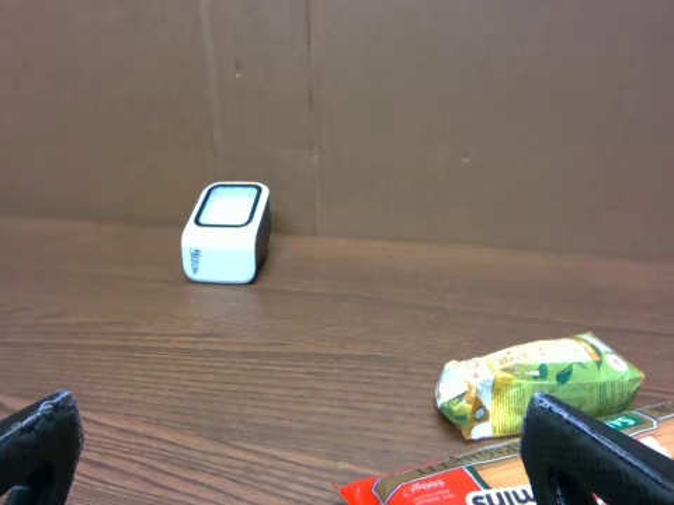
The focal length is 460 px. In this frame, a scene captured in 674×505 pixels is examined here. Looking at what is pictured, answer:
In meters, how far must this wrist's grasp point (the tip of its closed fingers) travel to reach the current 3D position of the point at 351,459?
0.240

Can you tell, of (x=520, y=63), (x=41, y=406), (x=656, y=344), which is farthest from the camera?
(x=520, y=63)

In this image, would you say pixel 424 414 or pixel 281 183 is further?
pixel 281 183

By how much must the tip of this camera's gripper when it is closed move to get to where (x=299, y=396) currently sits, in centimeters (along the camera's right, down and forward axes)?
(-2.2, 8.0, 26.8)

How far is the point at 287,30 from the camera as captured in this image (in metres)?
0.555

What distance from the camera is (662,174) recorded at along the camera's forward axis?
537 mm

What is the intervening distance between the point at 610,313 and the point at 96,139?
71.8cm

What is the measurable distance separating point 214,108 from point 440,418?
1.603 ft

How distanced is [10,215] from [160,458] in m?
0.710

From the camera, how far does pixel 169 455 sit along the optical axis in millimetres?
308

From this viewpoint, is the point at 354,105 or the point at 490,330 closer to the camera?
the point at 490,330

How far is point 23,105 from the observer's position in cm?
68.4

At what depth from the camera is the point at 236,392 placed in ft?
1.203

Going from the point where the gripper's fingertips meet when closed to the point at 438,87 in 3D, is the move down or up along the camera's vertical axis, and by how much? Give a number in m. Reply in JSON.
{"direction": "up", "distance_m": 0.229}

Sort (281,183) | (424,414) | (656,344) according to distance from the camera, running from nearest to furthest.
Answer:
(424,414) < (656,344) < (281,183)

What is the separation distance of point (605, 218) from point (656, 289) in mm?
101

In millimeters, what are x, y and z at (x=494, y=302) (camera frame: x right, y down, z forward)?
(165, 52, 493)

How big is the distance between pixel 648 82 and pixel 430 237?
0.286 meters

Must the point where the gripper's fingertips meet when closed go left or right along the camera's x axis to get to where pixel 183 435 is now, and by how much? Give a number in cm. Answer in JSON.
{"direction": "left", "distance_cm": 10.4}

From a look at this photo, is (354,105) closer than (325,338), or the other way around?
(325,338)

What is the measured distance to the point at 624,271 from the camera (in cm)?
55.3

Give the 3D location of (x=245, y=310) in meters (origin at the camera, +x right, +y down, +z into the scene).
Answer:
(-0.098, 0.062, 0.479)

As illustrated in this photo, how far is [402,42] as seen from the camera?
535 mm

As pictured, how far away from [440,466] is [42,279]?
51.6 cm

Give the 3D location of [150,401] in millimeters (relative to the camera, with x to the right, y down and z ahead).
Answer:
(-149, 120, 354)

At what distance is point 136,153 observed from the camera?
26.50 inches

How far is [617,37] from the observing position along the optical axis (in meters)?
0.491
